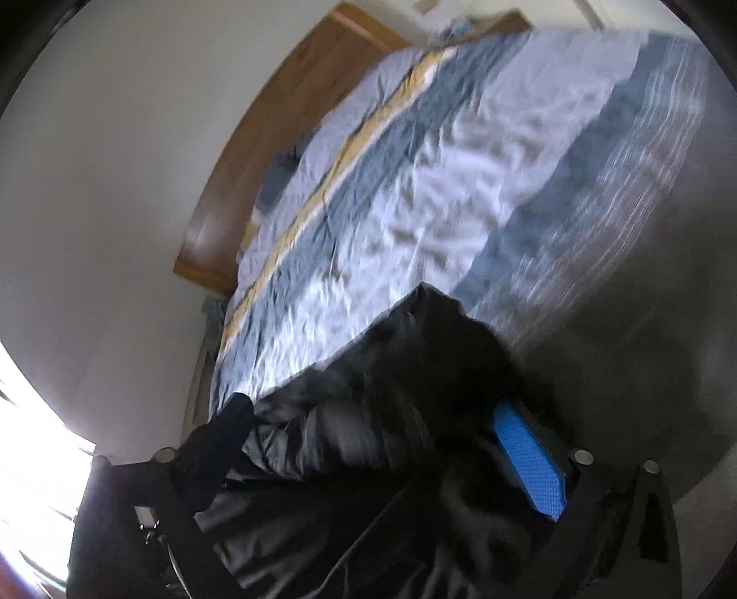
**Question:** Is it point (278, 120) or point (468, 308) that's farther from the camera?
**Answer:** Point (278, 120).

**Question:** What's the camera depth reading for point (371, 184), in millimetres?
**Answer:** About 557 millimeters.

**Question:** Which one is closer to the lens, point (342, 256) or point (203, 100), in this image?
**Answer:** Point (342, 256).

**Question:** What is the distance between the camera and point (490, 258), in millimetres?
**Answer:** About 232 millimeters.

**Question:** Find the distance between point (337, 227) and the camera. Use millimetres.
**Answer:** About 622 millimeters.

